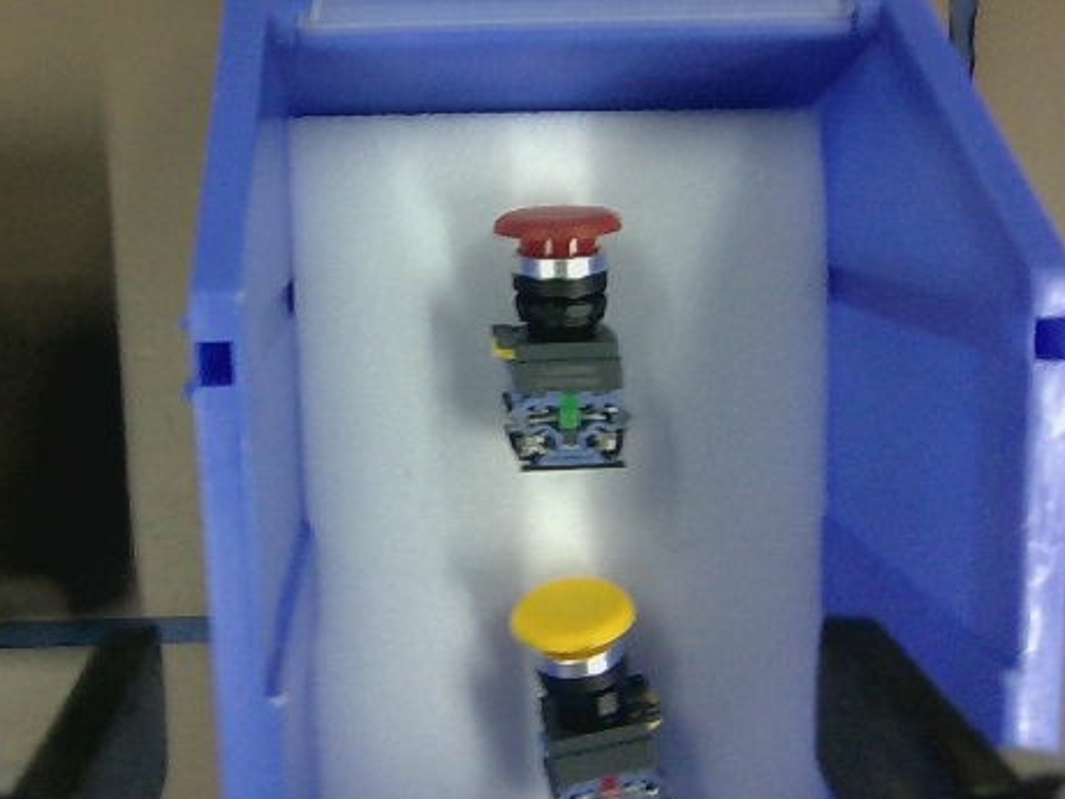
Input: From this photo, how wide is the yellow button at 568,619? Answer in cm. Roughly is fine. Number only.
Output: 4
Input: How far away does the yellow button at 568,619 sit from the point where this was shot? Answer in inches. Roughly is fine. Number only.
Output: 13
